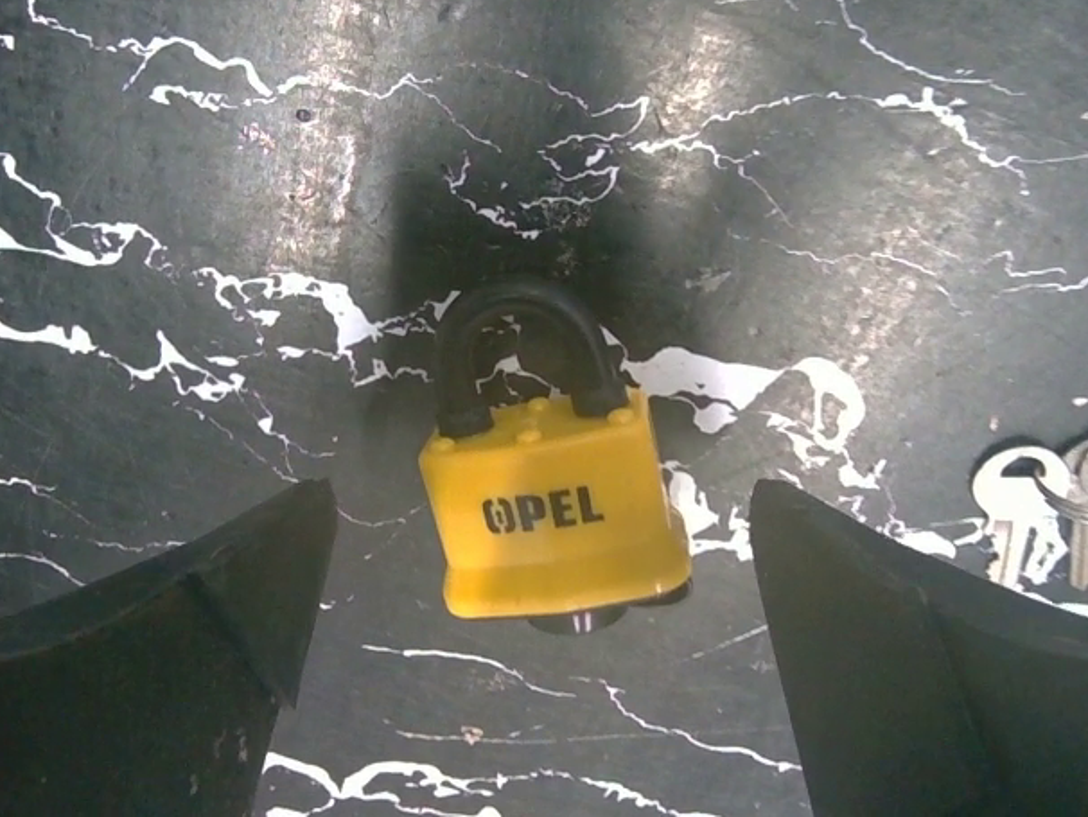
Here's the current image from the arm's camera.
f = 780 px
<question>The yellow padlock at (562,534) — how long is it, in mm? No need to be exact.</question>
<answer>about 70mm</answer>
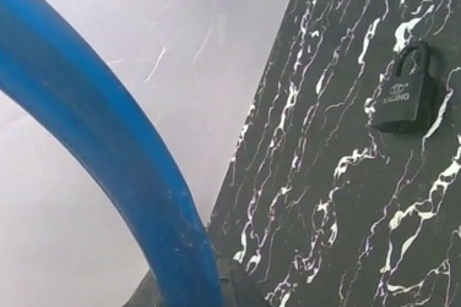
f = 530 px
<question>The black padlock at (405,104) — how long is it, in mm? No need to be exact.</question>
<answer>about 90mm</answer>
